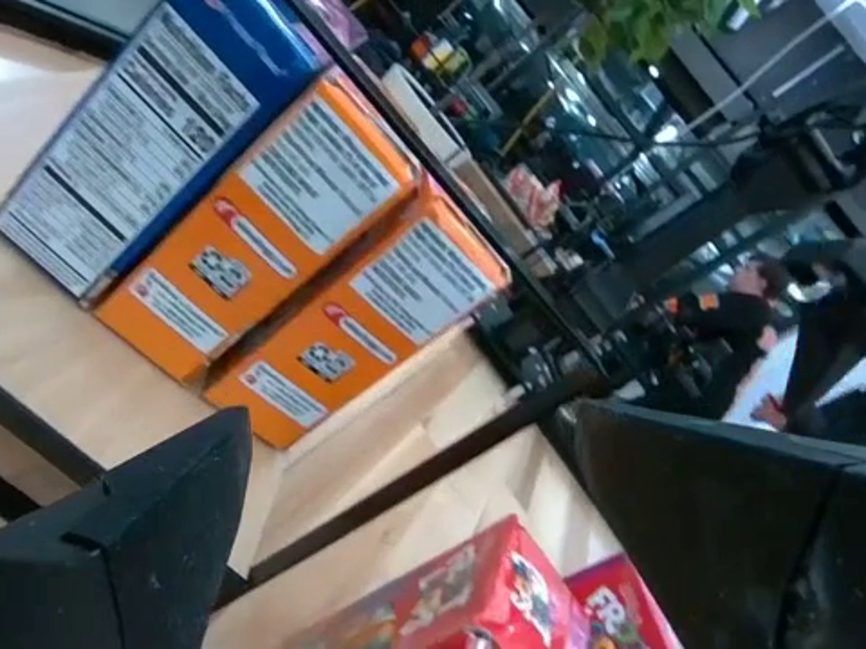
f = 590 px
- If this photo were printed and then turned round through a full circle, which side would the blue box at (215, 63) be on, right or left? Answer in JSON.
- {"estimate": "left"}
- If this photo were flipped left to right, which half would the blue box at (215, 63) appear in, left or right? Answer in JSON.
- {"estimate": "right"}
